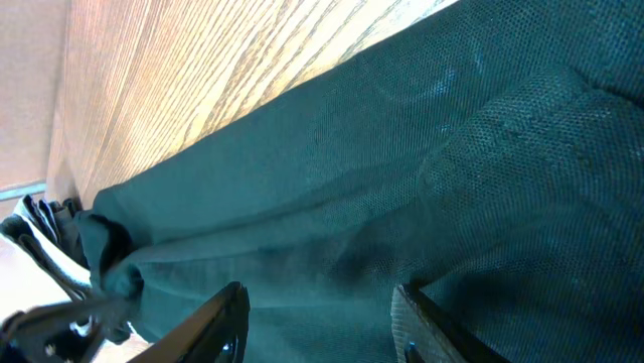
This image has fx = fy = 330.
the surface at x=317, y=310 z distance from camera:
0.17 metres
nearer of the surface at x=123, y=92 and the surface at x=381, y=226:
the surface at x=381, y=226
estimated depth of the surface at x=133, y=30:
0.28 metres
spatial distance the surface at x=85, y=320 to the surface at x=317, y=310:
0.25 metres
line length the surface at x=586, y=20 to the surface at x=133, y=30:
0.32 metres
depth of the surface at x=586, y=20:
0.08 metres
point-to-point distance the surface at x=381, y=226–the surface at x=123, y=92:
0.31 metres
